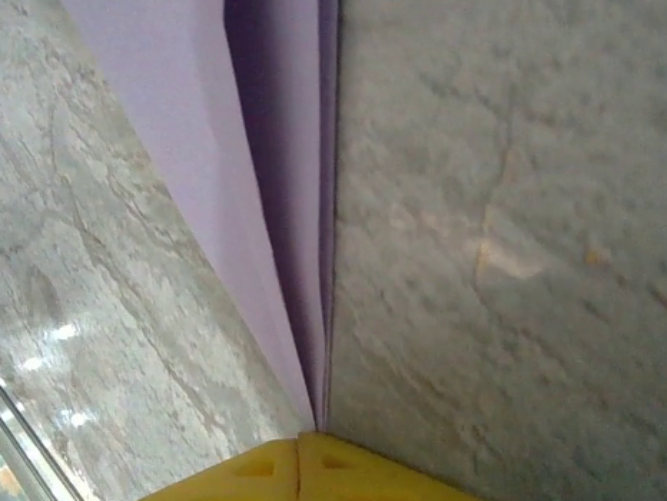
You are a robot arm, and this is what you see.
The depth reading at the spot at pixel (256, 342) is 96 mm.
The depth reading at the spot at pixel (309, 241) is 77 mm.
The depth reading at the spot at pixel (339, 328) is 81 mm.
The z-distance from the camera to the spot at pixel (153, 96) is 95 mm.
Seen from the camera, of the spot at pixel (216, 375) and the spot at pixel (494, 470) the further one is the spot at pixel (216, 375).
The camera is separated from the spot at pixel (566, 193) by 54 mm.
